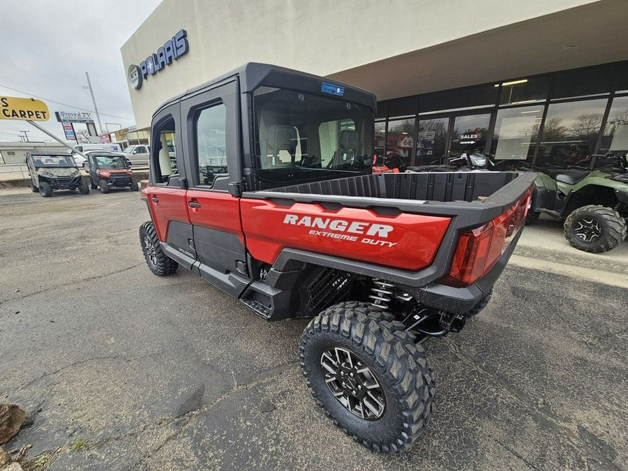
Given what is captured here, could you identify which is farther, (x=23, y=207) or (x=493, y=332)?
(x=23, y=207)

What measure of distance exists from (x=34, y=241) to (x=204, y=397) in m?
7.38

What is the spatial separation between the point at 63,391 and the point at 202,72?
14357 mm

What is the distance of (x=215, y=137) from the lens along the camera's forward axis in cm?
237

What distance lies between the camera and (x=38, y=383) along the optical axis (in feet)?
7.42

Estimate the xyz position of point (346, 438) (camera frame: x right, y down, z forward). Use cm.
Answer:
(21, 132, 176)

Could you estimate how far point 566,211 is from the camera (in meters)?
4.98

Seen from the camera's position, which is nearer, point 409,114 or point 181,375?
point 181,375

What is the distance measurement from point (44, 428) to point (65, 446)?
0.95ft

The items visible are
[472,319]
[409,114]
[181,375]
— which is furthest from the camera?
[409,114]

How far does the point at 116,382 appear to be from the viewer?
2.26 m

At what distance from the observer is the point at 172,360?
2.48 metres

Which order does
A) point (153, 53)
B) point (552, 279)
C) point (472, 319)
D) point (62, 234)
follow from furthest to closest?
1. point (153, 53)
2. point (62, 234)
3. point (552, 279)
4. point (472, 319)

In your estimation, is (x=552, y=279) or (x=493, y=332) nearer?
(x=493, y=332)

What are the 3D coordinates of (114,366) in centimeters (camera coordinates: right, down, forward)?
(-180, 118, 244)

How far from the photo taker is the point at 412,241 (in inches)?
51.7

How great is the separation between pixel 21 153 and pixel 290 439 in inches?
2256

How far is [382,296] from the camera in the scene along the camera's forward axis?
1.80 m

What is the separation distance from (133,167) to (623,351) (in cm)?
2771

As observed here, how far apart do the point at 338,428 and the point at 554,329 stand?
2.48m

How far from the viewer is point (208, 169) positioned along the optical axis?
254cm

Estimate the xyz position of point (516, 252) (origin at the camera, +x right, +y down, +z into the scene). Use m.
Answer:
(3.47, 0.30, 4.61)

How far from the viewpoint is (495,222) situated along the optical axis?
129 centimetres
